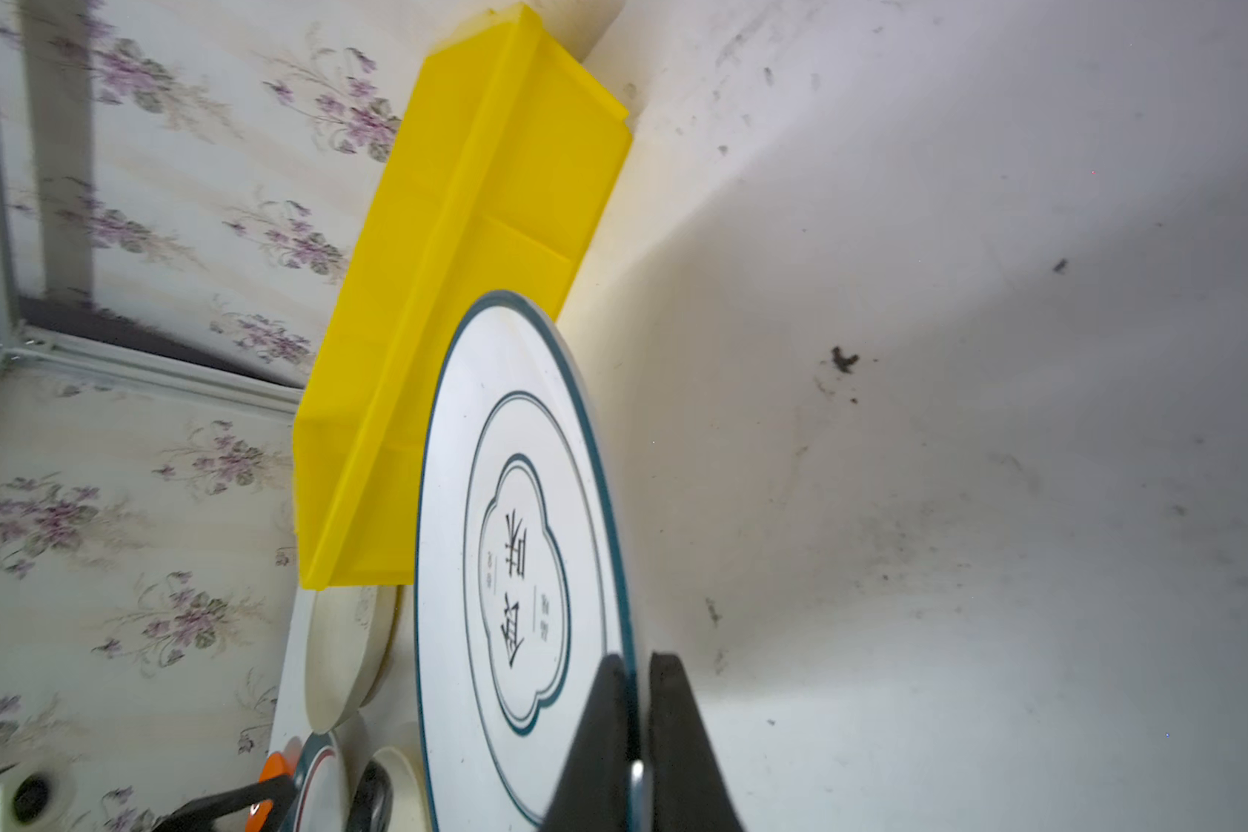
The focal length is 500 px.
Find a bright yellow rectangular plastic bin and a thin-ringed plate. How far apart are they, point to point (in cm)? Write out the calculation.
Bright yellow rectangular plastic bin: at (513, 138), depth ≈ 28.8 cm
Thin-ringed plate: at (523, 608), depth ≈ 15.7 cm
Difference in the image plane ≈ 20.5 cm
Depth difference = 28.8 - 15.7 = 13.1 cm
Total distance = √(difference in the image plane² + depth difference²) = √(20.5² + 13.1²) = 24.3 cm
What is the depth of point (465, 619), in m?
0.19
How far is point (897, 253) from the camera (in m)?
0.19
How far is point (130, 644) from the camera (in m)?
0.64
